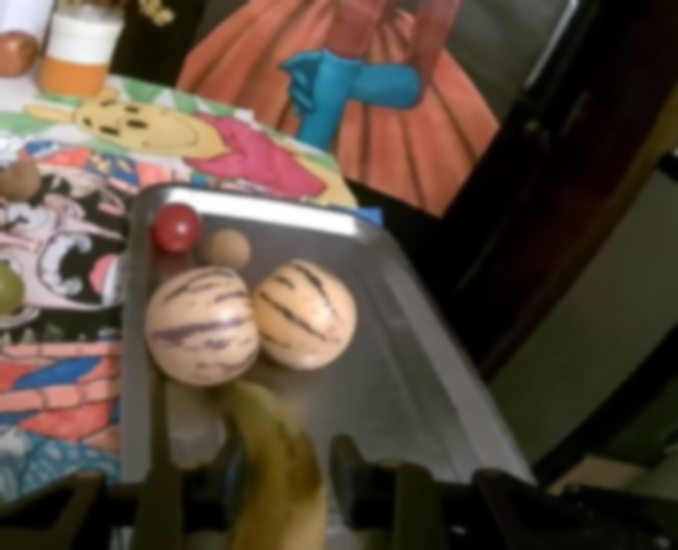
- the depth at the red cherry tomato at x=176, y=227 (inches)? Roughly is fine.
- 10 inches
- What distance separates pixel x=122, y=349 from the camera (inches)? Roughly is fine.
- 7 inches
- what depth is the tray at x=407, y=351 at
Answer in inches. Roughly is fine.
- 11 inches
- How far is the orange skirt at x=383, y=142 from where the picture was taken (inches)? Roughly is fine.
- 34 inches
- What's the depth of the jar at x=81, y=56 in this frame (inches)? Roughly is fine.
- 15 inches
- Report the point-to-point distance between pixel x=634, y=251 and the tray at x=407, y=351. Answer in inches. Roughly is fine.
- 23 inches
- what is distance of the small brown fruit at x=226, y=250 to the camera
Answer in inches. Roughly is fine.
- 10 inches
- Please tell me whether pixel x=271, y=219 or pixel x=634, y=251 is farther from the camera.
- pixel x=634, y=251
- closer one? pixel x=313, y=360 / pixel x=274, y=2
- pixel x=313, y=360
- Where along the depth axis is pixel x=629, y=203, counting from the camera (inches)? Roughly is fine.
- 27 inches
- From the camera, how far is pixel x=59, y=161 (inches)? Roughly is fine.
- 12 inches
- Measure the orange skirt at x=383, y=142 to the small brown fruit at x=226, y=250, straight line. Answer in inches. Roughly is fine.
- 26 inches
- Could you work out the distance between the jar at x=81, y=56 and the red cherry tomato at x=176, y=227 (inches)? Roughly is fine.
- 12 inches
